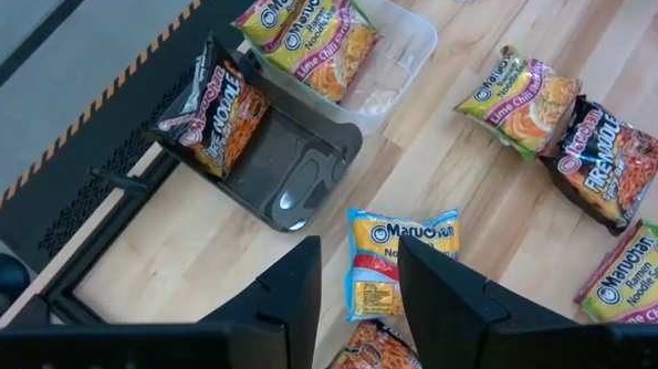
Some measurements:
Give the depth of the spot at <225, 208> relative to the camera. Tell me briefly. -> The range from the camera to the spot at <225, 208> is 0.441 m.
Let me know the depth of the yellow pack at <384, 236>. Tell me briefly. -> The depth of the yellow pack at <384, 236> is 0.385 m.
Can you tell how far the spot at <169, 359> is from the camera? Tell me briefly. -> In camera coordinates, the spot at <169, 359> has a depth of 0.035 m.
What is the depth value of the spot at <80, 73>? Tell me briefly. -> Measured from the camera, the spot at <80, 73> is 1.407 m away.
